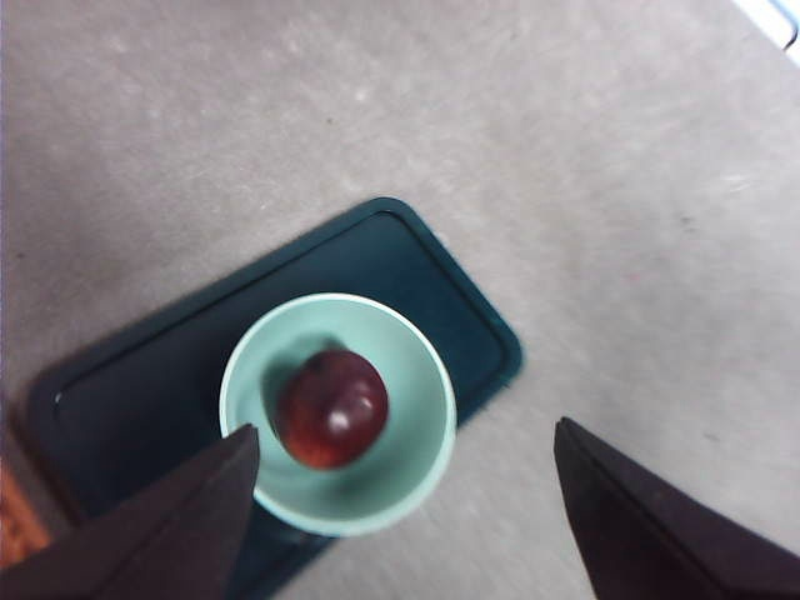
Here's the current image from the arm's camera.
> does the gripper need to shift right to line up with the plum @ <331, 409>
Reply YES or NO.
NO
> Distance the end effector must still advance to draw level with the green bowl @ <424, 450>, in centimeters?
16.0 centimeters
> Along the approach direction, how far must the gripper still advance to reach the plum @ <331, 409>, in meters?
0.154 meters
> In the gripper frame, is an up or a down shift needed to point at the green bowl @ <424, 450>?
down
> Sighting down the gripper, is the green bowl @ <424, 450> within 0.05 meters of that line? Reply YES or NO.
NO
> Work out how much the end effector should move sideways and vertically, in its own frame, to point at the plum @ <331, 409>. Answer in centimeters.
left 4.2 centimeters; down 8.7 centimeters
